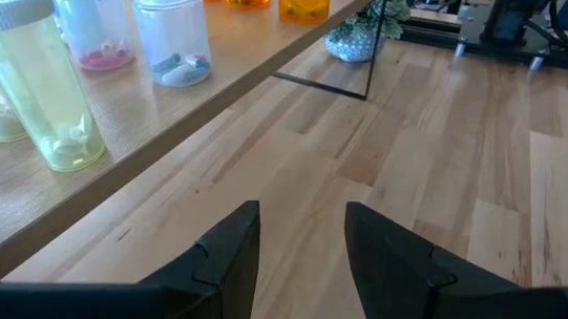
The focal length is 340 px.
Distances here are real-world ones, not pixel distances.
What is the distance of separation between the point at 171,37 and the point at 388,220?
130mm

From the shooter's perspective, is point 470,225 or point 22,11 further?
point 470,225

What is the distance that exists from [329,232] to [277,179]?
7.8 cm

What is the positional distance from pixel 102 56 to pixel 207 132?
199 millimetres

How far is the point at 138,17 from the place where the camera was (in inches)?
6.12

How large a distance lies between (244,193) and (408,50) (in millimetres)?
409

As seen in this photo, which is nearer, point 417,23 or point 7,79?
point 7,79

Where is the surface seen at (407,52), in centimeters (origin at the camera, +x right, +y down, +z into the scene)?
(20.4, -17.6, 56.2)

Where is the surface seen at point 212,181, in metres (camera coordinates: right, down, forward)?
(-0.071, 0.021, 0.335)

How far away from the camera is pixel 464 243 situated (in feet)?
0.914

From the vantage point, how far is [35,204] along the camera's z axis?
11.7cm

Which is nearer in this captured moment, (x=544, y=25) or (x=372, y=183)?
(x=372, y=183)

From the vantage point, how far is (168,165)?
353 millimetres

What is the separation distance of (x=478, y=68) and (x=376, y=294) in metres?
0.539

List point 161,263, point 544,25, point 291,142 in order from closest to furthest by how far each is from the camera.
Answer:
point 161,263 → point 291,142 → point 544,25

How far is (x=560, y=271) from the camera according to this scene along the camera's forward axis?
26.0cm

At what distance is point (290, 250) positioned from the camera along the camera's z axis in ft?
0.900

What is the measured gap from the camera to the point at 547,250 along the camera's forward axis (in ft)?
0.897

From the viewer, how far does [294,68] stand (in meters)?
0.522

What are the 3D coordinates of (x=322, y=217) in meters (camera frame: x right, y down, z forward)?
(0.034, 0.051, 0.300)

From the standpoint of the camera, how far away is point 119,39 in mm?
203

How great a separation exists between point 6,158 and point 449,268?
0.539ft

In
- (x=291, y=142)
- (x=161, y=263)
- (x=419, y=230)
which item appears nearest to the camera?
(x=161, y=263)
